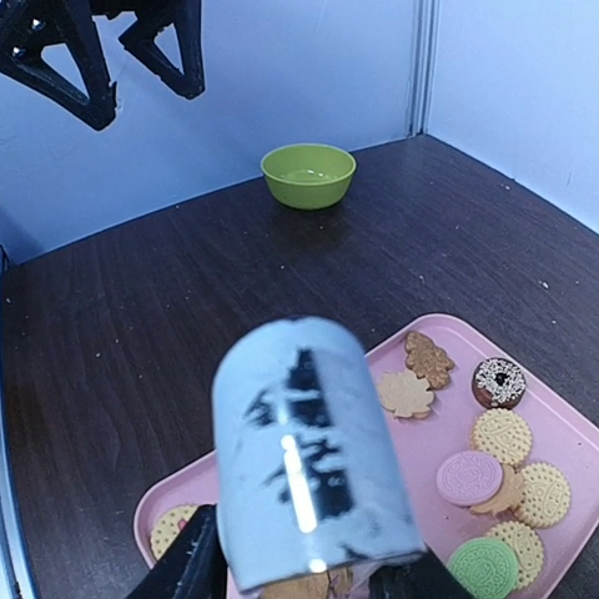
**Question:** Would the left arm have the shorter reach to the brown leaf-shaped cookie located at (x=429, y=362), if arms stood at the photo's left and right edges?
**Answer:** no

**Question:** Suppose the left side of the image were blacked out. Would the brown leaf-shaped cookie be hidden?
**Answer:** no

